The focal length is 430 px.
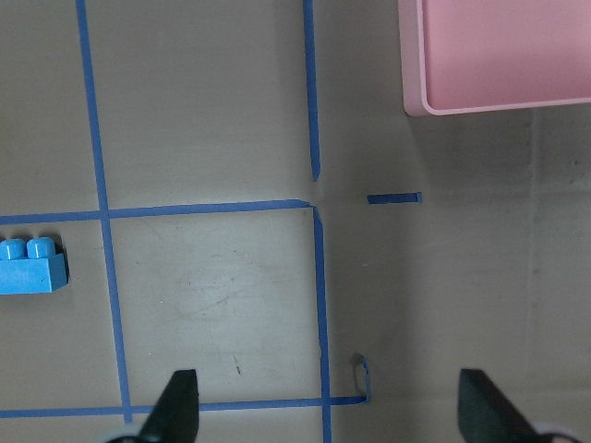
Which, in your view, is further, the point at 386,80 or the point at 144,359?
the point at 144,359

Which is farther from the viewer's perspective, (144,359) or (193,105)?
(144,359)

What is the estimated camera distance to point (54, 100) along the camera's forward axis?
46.7 cm

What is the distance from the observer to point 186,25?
0.455 m

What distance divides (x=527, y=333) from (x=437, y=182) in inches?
8.26

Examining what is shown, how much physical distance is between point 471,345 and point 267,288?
0.249 metres

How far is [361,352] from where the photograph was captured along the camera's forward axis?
0.505 meters

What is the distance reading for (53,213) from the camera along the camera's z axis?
0.486 m

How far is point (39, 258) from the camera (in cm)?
46.2

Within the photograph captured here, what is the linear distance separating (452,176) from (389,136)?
0.274ft

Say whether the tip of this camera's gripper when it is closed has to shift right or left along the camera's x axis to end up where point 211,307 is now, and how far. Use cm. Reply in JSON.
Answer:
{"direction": "left", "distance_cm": 11.4}

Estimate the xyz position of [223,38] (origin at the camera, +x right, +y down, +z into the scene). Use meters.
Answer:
(-0.079, -0.197, 0.456)

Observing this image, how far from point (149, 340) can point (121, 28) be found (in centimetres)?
35.0

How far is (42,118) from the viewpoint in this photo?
47.0cm

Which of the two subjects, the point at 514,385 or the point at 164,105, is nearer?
the point at 164,105

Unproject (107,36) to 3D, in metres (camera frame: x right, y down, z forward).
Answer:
(-0.203, -0.200, 0.457)

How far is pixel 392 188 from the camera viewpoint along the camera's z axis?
47.7 cm

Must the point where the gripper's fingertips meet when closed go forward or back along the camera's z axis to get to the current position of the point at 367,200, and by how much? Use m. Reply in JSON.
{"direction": "forward", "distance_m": 0.319}

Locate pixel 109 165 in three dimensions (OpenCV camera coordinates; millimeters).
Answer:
(-210, -64, 477)

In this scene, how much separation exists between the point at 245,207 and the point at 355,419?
28.8cm

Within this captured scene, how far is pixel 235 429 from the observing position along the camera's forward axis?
52.1 centimetres

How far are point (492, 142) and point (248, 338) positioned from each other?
353 millimetres

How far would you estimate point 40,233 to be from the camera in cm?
49.0

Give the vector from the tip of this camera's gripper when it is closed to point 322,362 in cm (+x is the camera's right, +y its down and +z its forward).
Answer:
(1.7, 10.7, 34.7)

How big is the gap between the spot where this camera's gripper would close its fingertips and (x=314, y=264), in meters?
0.331
